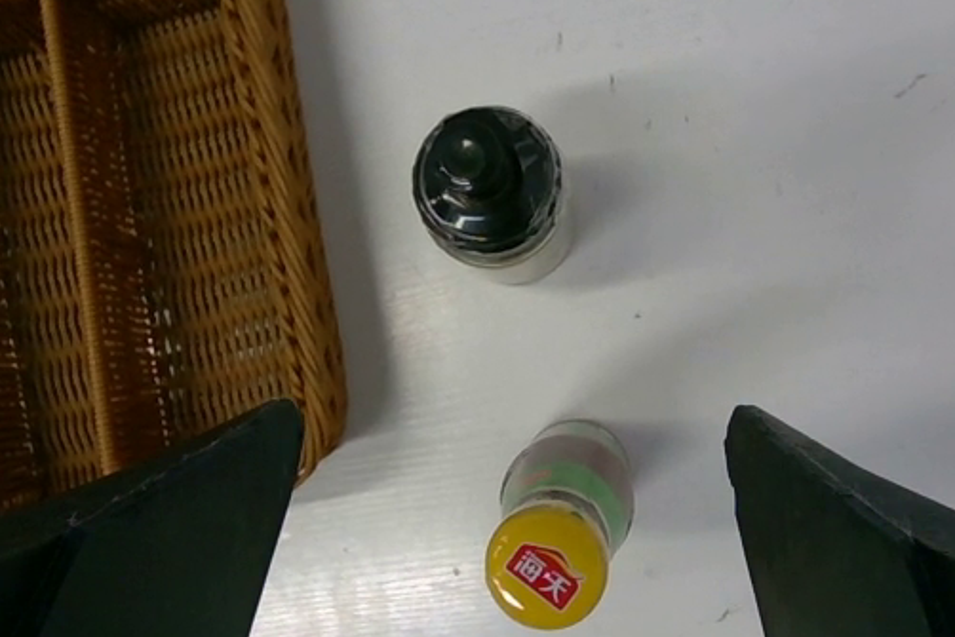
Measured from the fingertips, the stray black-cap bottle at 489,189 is 5.4 in away.
